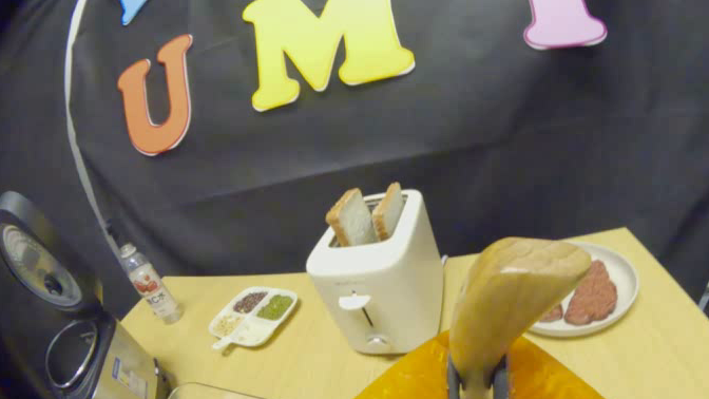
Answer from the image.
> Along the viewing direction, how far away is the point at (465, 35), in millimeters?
551
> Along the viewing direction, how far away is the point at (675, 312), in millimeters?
256
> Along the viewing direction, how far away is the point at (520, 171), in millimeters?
591
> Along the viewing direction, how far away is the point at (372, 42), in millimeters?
610
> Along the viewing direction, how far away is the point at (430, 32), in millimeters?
572
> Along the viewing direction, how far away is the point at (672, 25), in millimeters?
385
